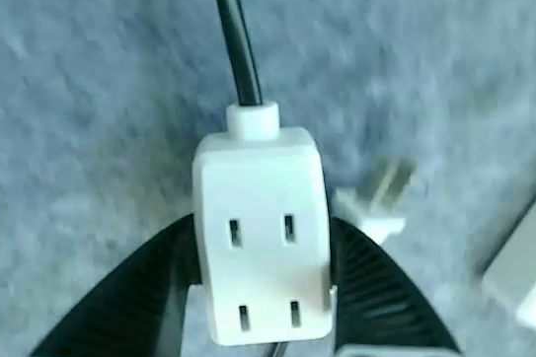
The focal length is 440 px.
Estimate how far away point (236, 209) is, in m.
0.10
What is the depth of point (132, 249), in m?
0.14
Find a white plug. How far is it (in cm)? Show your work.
Location: (261, 212)
Opposite edges: (252, 107), (271, 342)
Size in pixels = √((271 − 252)² + (342 − 107)²) = 236 px
Real size ≈ 5.8 cm
Distance from the camera = focal length × real size / size in pixels = 440 × 5.8 / 236 = 10.8 cm
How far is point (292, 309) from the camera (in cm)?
10.8
